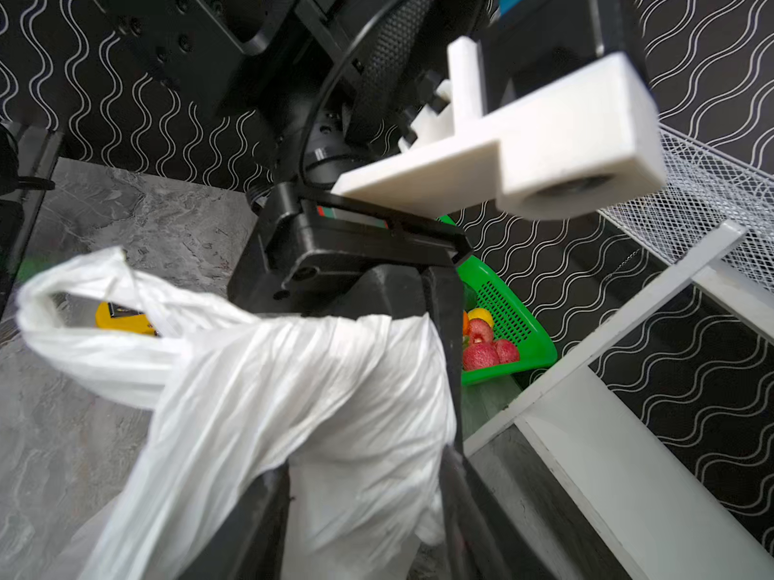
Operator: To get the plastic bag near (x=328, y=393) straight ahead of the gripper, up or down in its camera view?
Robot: Up
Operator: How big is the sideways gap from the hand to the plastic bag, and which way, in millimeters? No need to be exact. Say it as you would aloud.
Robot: Left eight millimetres
